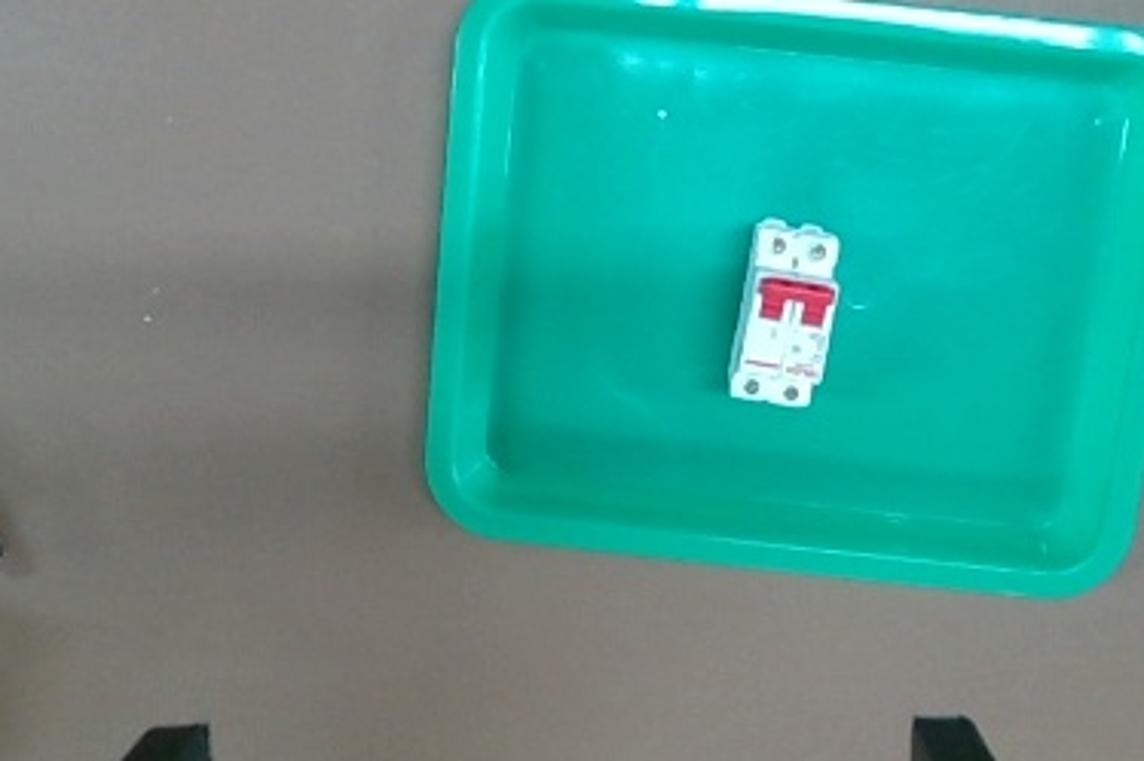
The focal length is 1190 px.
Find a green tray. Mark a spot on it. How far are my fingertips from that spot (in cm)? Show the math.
Where the fingertips would meet: at (562, 741), depth ≈ 16.4 cm
Green tray: at (995, 166), depth ≈ 54.7 cm
Forward = object depth - fingertip depth = 54.7 - 16.4 = 38.3 cm
Right of the fingertips ≈ 17.5 cm
Down from the fingertips ≈ -12.6 cm
Straight-line distance = √(forward² + right² + down²) = √(38.3² + 17.5² + (-12.6)²) = 44.0 cm
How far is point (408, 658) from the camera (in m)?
0.60
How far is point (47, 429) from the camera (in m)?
0.59
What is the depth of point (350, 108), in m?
0.56
